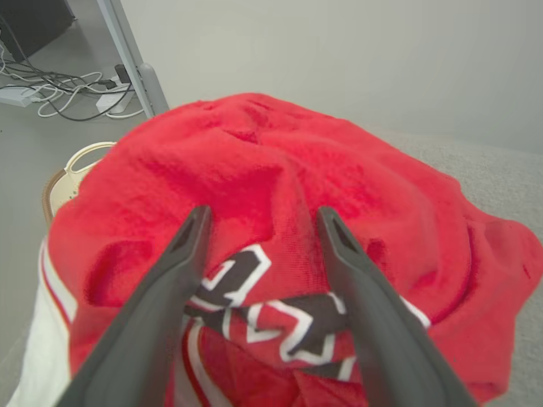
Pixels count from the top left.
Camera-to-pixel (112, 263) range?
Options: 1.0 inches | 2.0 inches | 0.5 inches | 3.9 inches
3.9 inches
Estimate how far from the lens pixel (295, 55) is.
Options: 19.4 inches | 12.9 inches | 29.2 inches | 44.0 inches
19.4 inches
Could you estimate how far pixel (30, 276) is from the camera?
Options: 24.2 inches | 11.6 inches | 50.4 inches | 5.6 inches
24.2 inches
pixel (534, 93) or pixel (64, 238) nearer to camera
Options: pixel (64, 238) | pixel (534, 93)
pixel (64, 238)
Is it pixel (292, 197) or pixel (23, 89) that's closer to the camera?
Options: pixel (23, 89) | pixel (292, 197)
pixel (292, 197)
